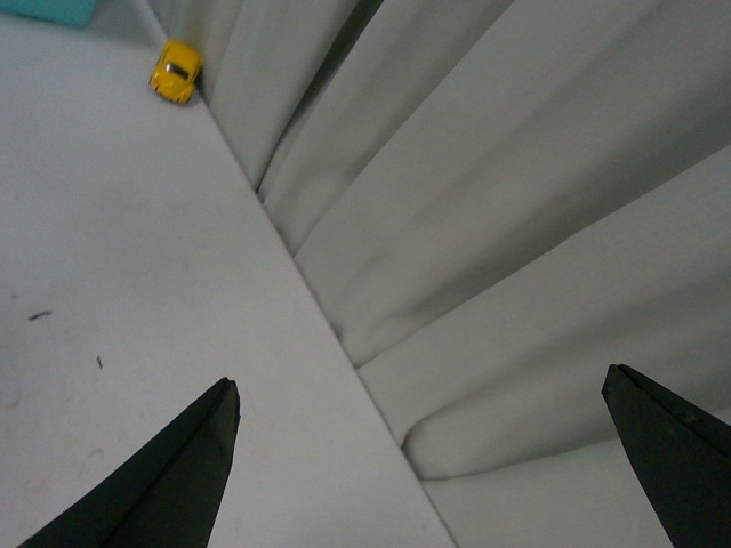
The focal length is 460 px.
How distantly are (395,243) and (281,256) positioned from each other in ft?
0.57

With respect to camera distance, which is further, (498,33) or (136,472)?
(498,33)

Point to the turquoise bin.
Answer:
(47, 10)

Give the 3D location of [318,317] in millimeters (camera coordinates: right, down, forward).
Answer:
(-51, 41, 487)

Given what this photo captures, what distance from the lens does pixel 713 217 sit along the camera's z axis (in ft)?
0.69

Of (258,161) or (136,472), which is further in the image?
(258,161)

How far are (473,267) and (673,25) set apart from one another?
179mm

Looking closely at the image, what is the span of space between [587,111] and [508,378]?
0.609 feet

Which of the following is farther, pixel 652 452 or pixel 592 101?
pixel 592 101

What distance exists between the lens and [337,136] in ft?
1.35

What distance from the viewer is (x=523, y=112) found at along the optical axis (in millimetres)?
274

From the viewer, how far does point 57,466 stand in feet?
0.96

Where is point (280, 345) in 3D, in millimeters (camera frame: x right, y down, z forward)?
(-83, 64, 444)

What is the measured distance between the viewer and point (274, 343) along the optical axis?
44.0 centimetres

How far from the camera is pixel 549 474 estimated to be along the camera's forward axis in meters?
0.31

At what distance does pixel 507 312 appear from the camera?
0.993 feet

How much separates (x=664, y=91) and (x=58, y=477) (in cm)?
42.1

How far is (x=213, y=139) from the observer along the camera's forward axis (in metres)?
0.54
